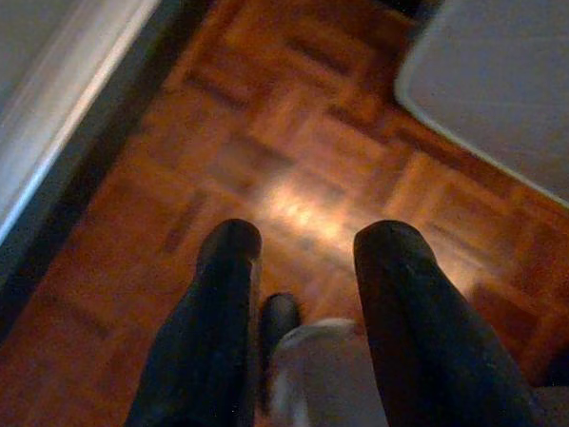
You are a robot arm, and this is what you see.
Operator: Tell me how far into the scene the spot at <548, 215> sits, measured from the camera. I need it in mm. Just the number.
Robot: 684
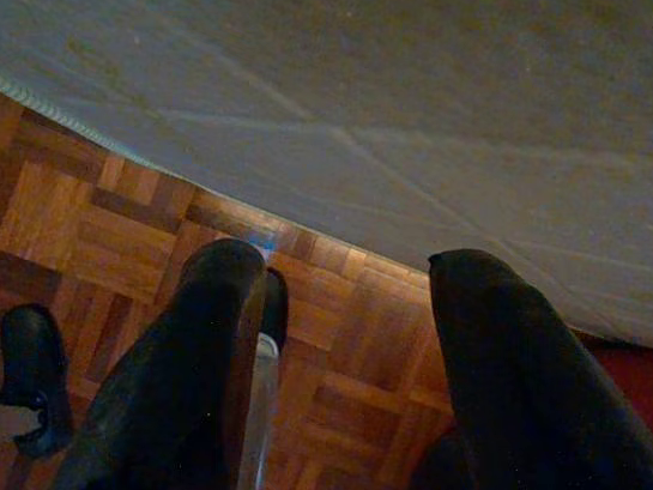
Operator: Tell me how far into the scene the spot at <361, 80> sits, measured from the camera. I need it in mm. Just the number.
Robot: 122
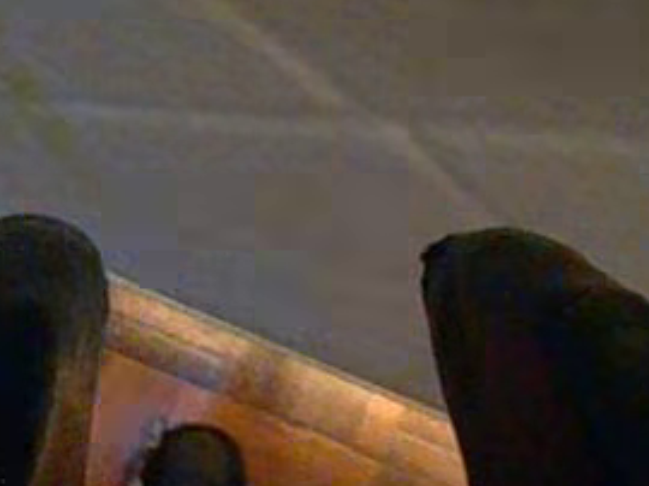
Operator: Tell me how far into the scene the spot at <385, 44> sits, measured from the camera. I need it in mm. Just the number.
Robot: 134
